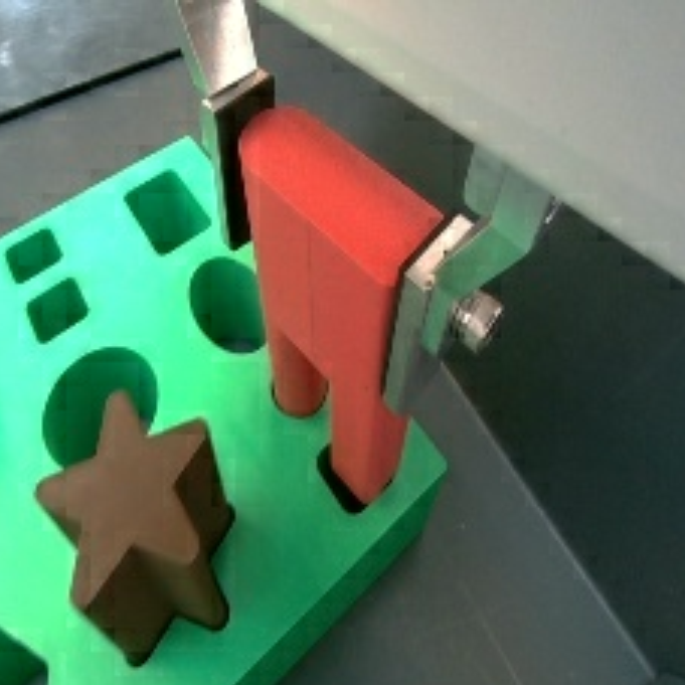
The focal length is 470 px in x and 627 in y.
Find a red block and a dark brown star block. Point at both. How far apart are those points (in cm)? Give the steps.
Red block: pixel (333, 230), depth ≈ 11.6 cm
Dark brown star block: pixel (146, 517), depth ≈ 13.7 cm
Offset across the image ≈ 7.8 cm
Depth offset = 13.7 − 11.6 = 2.1 cm
Straight-line distance = √(offset across the image² + depth offset²) = √(7.8² + 2.1²) = 8.1 cm
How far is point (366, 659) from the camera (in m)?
0.212
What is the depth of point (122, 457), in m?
0.146
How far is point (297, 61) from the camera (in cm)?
30.8
